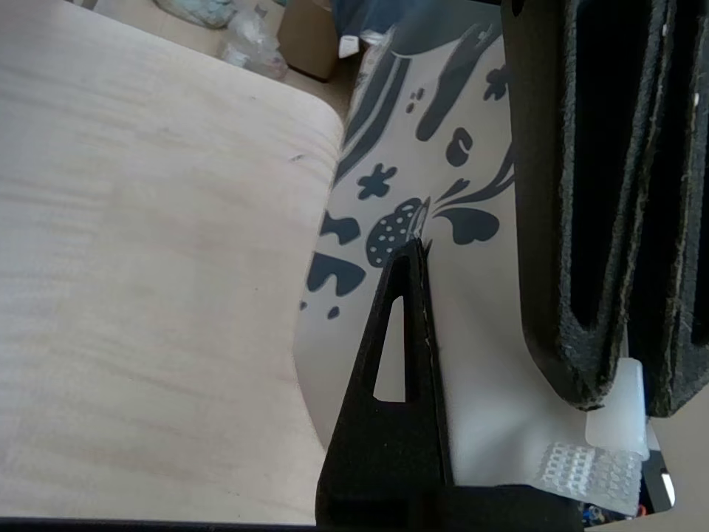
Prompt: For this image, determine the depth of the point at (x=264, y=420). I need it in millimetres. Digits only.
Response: 213

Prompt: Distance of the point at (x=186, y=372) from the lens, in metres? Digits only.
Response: 0.209

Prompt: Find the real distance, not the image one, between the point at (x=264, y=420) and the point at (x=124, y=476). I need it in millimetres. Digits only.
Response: 57

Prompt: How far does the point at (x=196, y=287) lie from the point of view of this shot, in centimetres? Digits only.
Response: 23.2

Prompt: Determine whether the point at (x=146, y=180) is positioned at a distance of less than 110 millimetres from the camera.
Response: No.

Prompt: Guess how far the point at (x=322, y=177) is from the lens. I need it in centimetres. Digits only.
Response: 30.6

